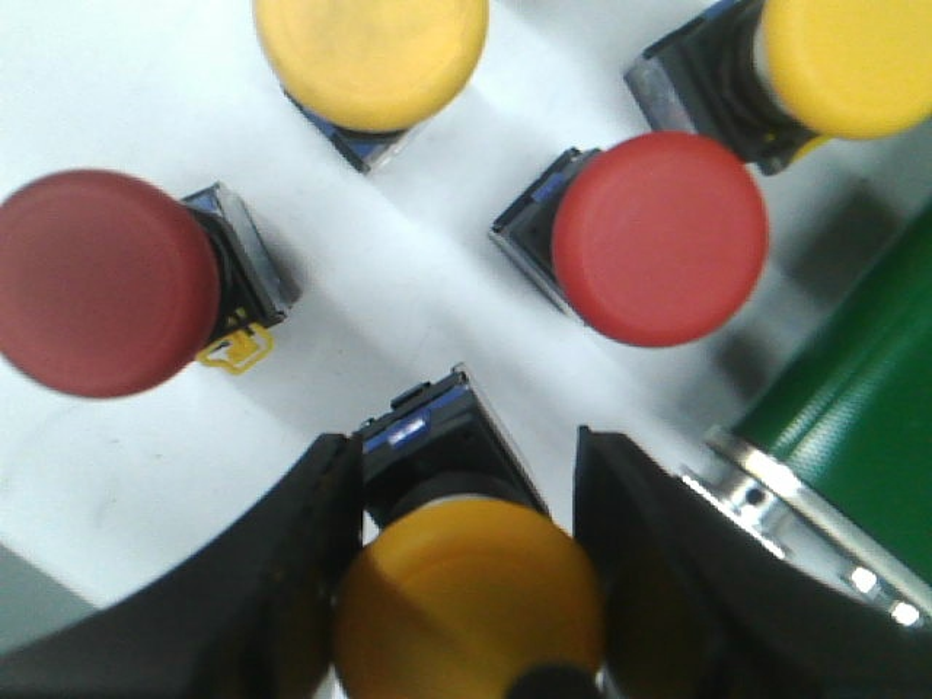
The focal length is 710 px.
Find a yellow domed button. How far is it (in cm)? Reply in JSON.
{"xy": [370, 64], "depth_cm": 11.8}
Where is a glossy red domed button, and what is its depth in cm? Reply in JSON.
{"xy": [661, 222], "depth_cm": 12.4}
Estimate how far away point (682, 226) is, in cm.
12.4
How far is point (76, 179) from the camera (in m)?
0.115
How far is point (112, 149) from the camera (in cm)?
18.5
